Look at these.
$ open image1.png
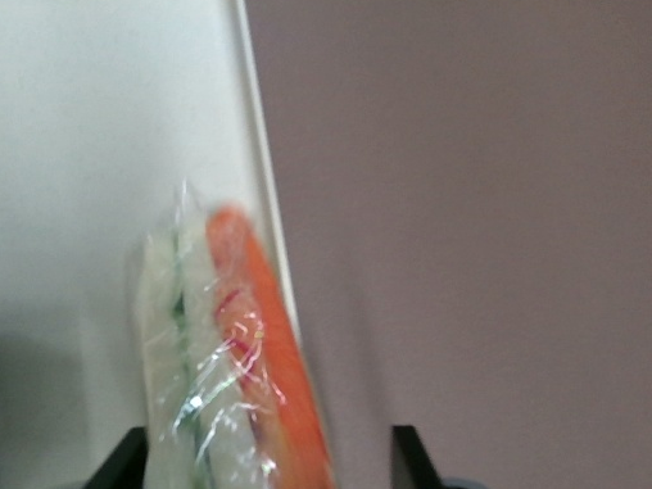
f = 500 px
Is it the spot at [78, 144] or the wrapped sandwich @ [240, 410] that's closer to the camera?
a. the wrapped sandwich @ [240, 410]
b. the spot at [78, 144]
a
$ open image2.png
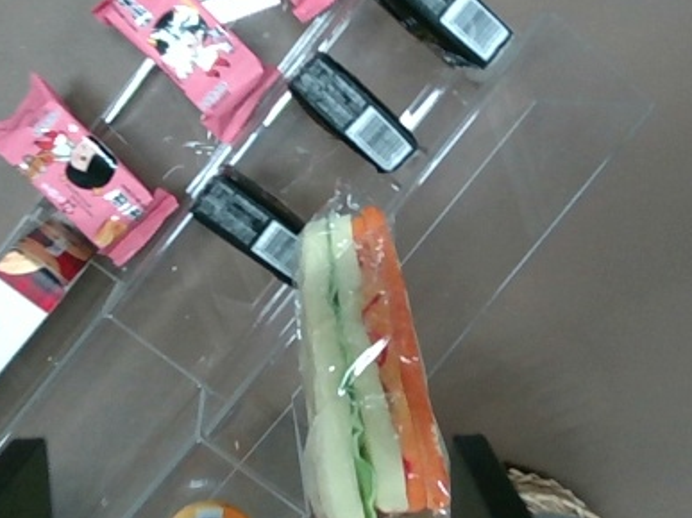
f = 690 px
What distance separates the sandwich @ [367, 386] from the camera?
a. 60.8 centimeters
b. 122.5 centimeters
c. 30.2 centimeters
c
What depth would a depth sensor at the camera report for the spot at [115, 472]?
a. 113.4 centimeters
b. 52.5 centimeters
b
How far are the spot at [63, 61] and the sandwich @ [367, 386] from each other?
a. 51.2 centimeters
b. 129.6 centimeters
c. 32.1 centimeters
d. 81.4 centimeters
c
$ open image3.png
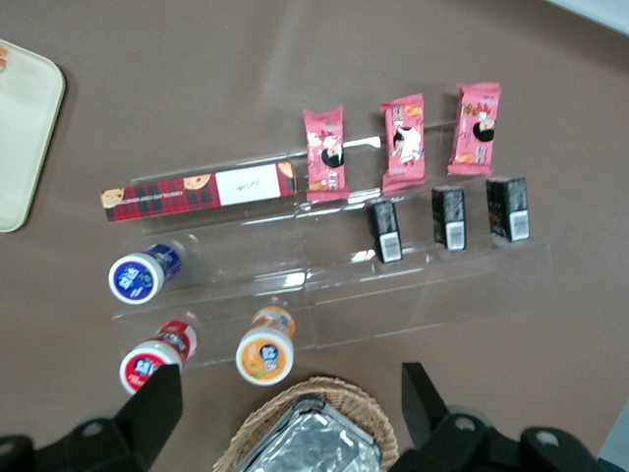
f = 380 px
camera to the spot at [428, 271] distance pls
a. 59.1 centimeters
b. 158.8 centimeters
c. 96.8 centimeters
a
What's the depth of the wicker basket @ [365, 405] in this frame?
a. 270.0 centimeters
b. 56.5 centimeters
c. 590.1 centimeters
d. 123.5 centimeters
b
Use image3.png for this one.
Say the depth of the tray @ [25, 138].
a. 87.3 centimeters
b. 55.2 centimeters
b
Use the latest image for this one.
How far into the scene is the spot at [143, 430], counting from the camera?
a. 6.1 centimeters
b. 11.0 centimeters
b
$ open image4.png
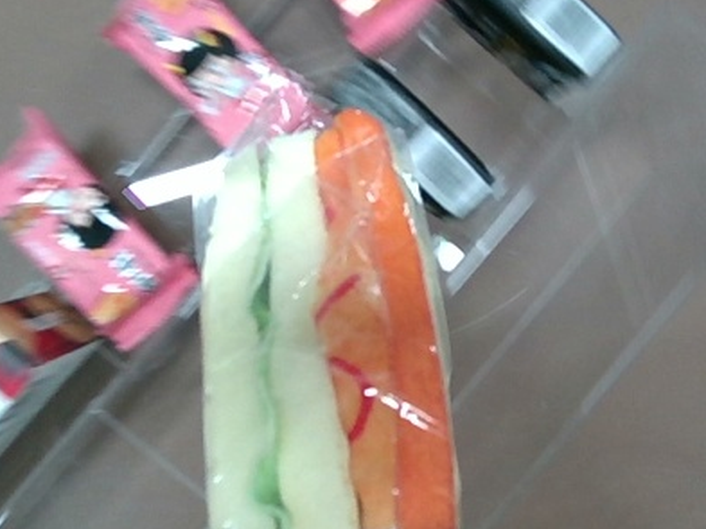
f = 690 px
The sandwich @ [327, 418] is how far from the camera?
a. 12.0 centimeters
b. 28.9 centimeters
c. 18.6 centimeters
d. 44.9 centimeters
a
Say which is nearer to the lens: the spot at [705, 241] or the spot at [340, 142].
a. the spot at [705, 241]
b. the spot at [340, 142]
b
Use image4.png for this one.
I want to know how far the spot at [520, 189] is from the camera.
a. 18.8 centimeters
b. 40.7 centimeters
b
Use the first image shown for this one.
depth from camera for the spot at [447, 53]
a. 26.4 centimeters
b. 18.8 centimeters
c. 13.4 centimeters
a
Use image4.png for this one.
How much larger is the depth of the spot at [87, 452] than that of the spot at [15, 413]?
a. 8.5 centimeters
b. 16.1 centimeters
a
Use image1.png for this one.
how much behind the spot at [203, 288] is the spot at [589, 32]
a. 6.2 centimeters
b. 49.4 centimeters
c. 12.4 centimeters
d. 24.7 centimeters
c
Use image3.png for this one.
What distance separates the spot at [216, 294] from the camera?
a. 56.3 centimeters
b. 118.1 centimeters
a
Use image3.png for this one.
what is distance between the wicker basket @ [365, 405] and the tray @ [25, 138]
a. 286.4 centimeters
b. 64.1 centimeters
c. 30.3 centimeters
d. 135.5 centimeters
b
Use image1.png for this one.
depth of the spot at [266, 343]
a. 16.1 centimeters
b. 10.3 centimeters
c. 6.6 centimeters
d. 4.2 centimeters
a
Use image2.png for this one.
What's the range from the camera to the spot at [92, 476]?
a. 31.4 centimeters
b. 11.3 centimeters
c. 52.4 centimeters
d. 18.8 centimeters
c
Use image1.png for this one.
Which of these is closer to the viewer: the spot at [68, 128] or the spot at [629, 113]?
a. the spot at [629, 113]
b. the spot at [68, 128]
b
